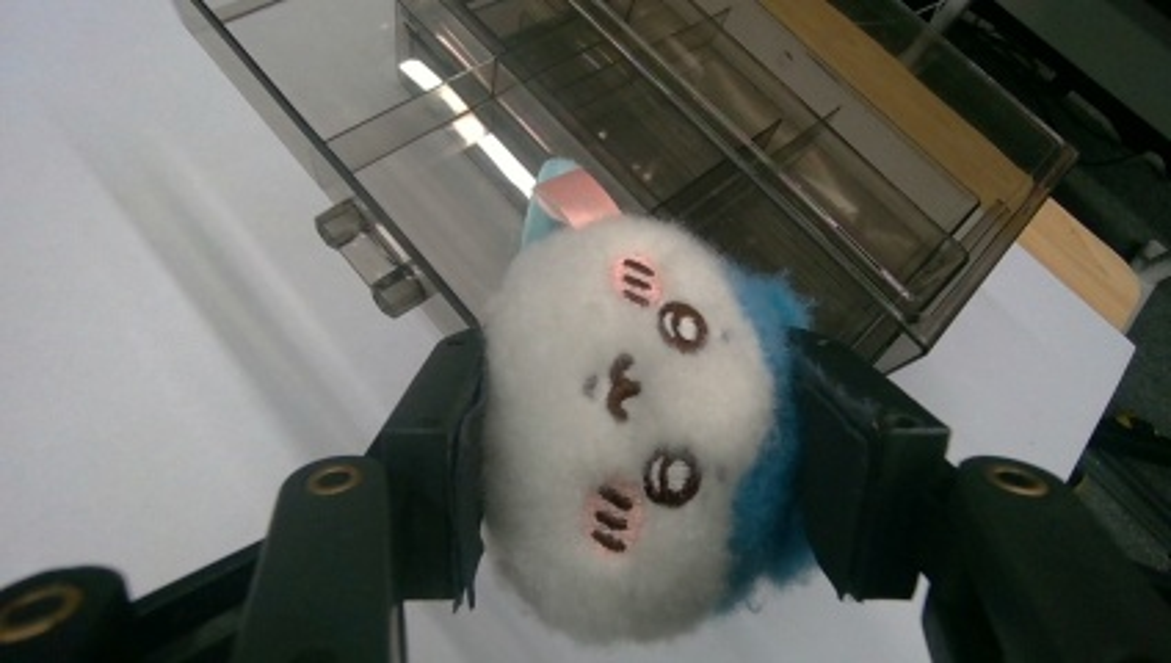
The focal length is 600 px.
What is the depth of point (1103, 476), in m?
1.069
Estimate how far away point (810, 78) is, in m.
0.266
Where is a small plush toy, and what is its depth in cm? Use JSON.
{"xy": [639, 443], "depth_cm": 6.6}
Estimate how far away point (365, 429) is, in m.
0.215
